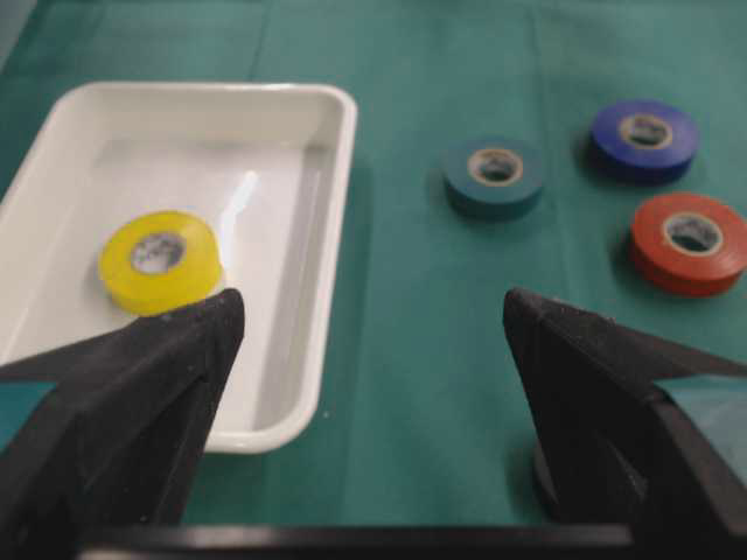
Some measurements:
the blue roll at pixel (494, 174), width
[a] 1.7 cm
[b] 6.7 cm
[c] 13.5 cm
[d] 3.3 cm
[b]
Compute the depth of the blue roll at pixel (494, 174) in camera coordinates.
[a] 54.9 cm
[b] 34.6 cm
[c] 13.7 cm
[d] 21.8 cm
[a]
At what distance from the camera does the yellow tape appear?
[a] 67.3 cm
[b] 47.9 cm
[b]
